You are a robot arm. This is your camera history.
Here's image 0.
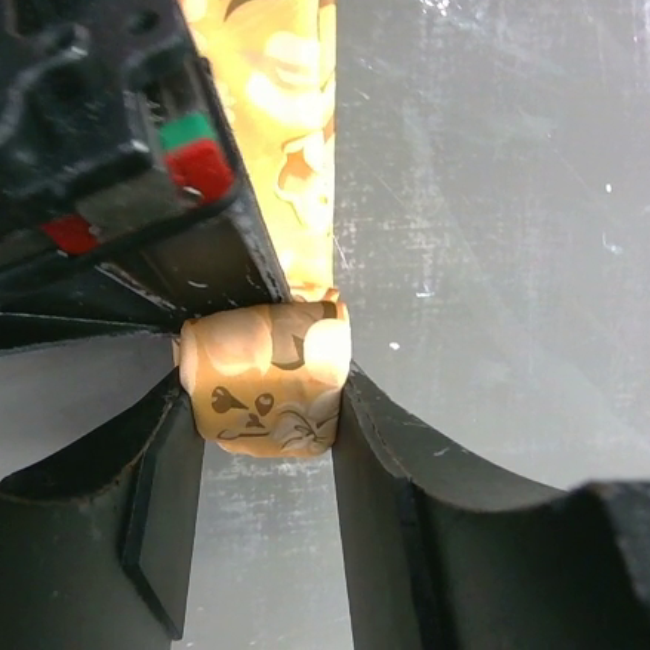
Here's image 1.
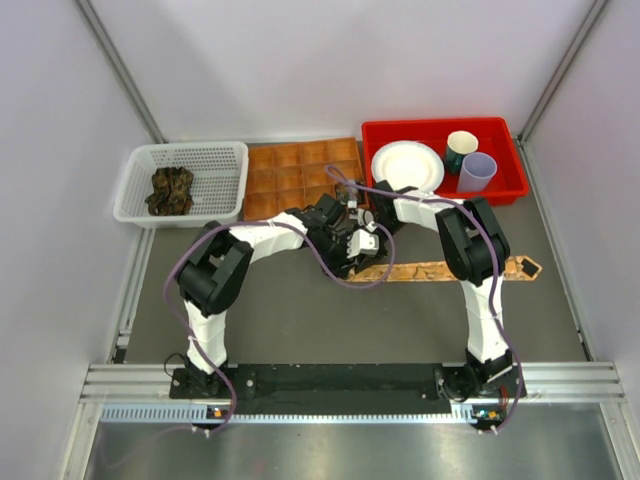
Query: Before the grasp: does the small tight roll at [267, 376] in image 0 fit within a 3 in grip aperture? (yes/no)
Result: yes
